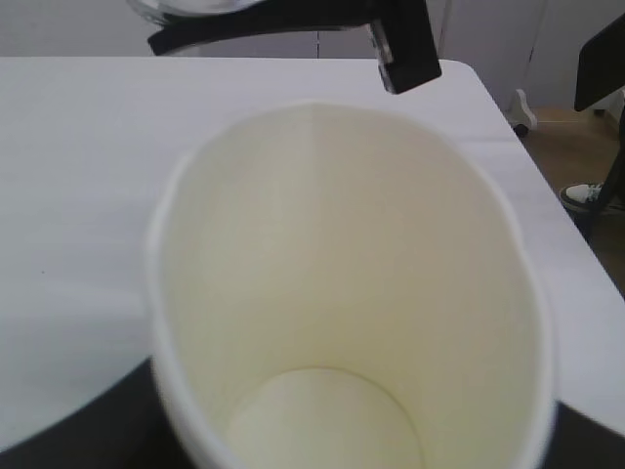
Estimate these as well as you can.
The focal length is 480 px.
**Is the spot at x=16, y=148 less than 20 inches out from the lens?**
yep

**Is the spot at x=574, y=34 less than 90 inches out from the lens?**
yep

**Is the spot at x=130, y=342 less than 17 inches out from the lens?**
yep

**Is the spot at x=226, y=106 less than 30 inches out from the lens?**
yep

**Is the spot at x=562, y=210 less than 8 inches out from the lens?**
nope

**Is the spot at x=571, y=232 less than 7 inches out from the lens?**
nope

